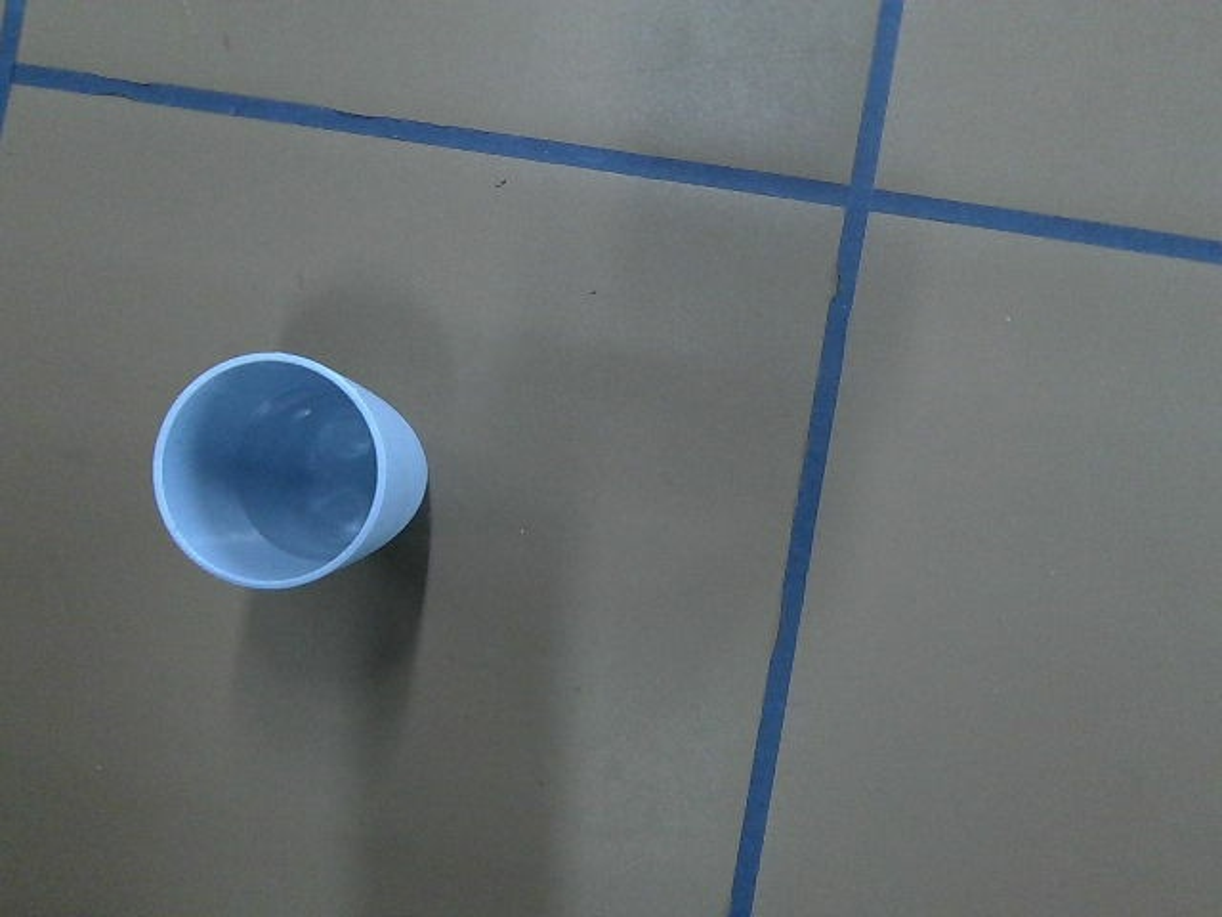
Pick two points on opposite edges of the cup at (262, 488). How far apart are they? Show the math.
Real span ≈ 8.0 cm
Endpoints: (192, 559), (364, 388)
Span in pixels = √((364 - 192)² + (559 - 388)²) = 243 px
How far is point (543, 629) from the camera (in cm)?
39.1
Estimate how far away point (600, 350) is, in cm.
39.3
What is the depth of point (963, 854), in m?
0.381
